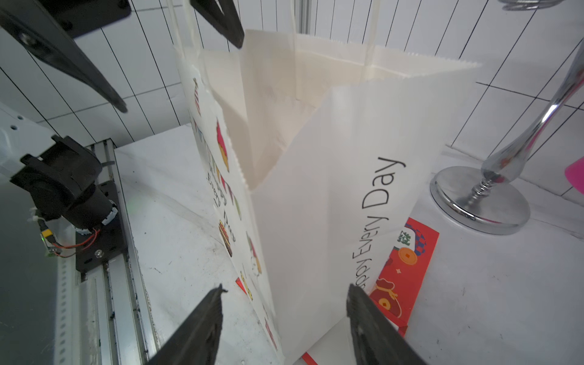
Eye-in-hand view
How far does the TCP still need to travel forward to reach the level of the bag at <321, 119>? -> 2.0 centimeters
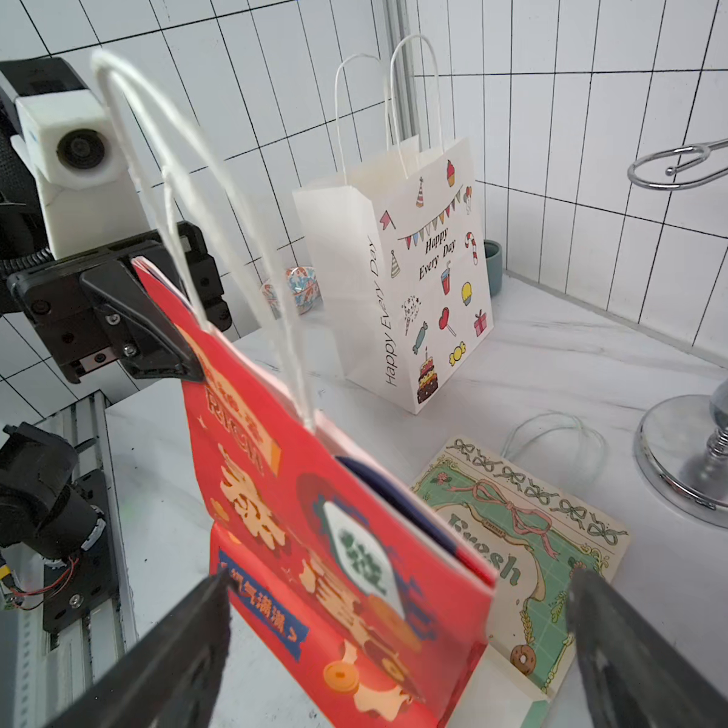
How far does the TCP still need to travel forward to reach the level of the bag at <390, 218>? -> 36.2 centimeters
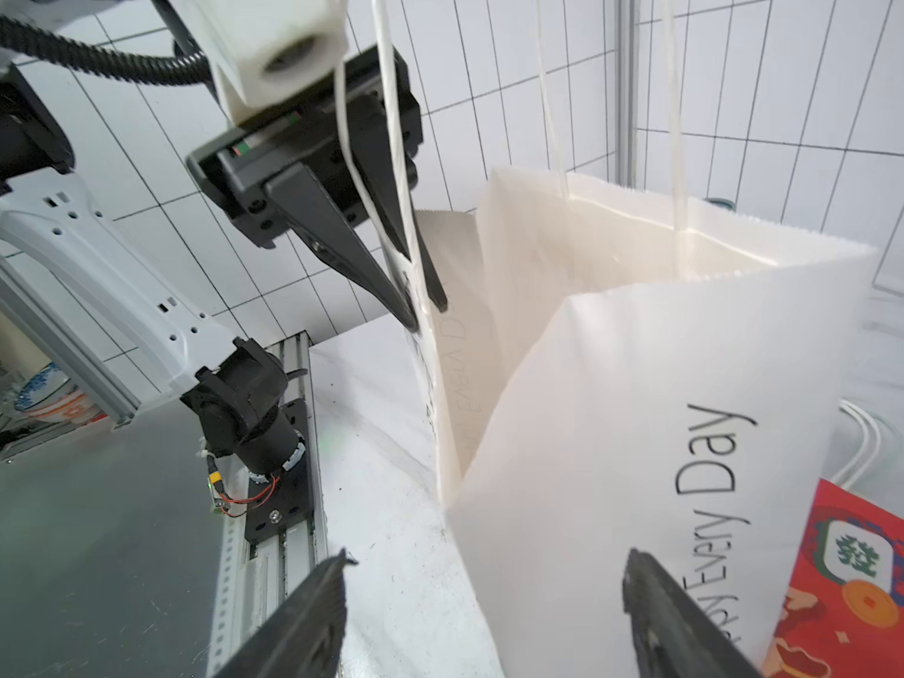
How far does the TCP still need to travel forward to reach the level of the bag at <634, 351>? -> 2.6 centimeters
